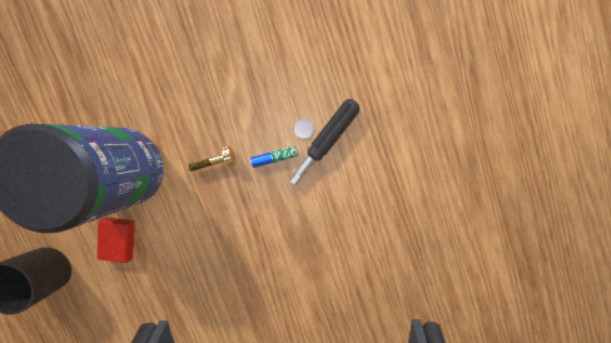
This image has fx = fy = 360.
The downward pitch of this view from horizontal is 84 degrees.
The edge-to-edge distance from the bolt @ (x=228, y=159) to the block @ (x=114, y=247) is 8 cm.
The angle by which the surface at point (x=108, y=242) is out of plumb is 90 degrees.
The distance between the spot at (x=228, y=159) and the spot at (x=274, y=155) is 4 cm.
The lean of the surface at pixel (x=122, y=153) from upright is 0 degrees.
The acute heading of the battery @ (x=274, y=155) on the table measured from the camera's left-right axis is 15 degrees.
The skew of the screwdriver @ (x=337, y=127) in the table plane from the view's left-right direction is 52 degrees.
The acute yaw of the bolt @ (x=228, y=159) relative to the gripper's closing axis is 16 degrees.
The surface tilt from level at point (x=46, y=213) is 0 degrees.
